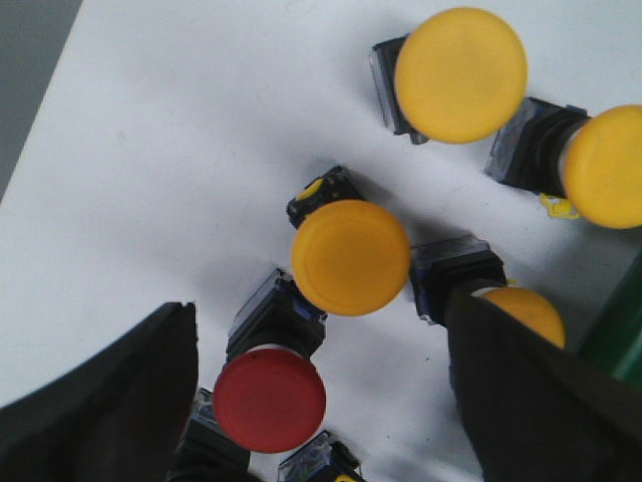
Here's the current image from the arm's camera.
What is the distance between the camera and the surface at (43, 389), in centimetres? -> 7.4 cm.
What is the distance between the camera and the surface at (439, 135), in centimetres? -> 14.9 cm.
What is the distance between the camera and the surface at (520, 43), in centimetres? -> 14.3 cm.
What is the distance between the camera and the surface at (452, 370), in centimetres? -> 12.0 cm.
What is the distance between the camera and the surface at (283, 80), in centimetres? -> 21.5 cm.
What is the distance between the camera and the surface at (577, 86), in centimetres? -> 21.9 cm.
